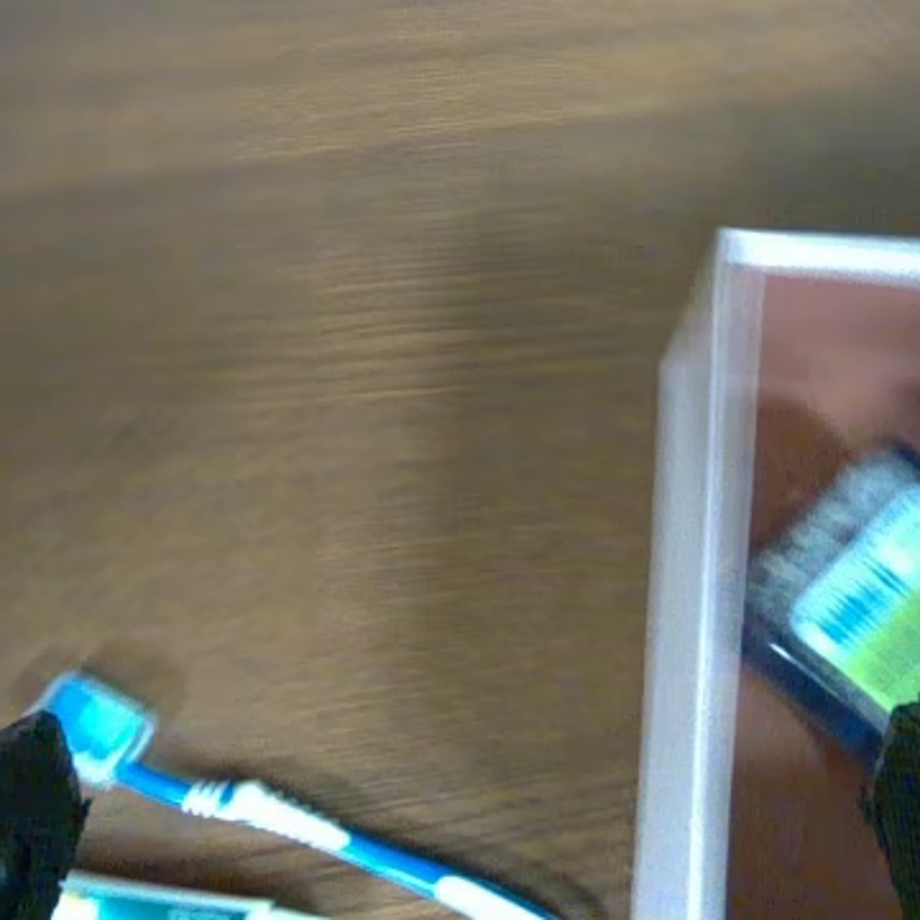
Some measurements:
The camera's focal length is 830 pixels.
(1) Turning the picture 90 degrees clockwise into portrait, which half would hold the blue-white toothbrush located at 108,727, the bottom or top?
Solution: Top
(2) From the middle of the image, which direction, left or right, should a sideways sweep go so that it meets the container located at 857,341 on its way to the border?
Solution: Right
